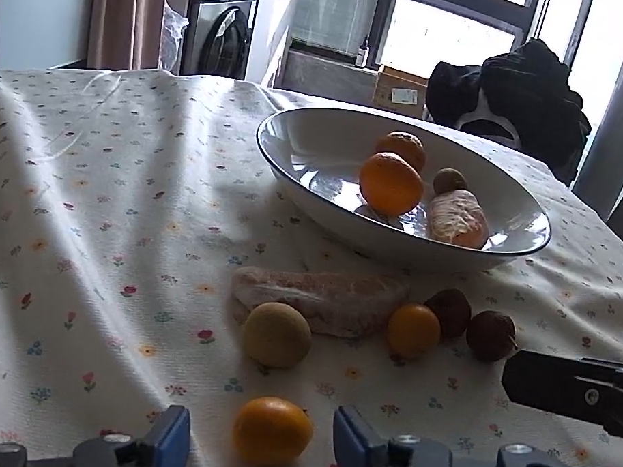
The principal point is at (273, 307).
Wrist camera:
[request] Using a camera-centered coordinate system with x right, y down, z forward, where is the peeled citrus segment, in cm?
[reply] (2.5, 0.3, 22.1)
